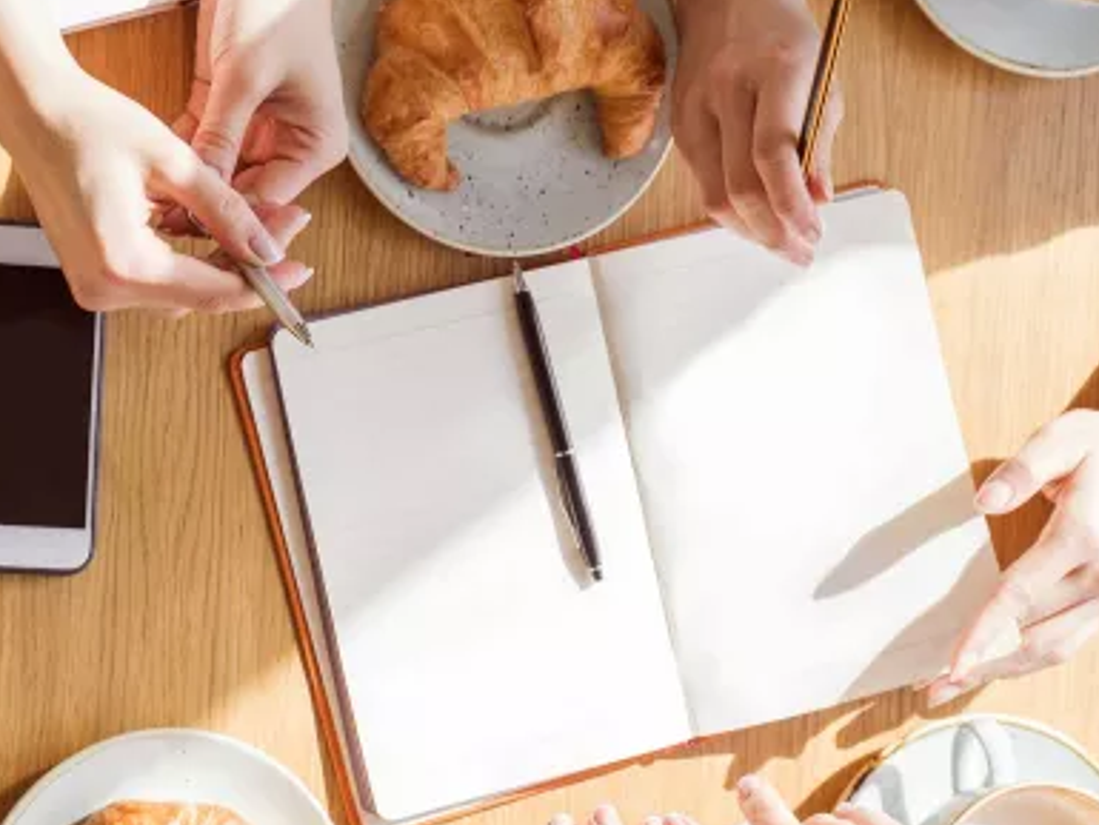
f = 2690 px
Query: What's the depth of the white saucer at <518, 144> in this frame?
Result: Looks like 1125 millimeters.
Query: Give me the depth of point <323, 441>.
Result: It's 1123 millimeters away.
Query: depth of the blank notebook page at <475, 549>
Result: About 1132 millimeters from the camera.
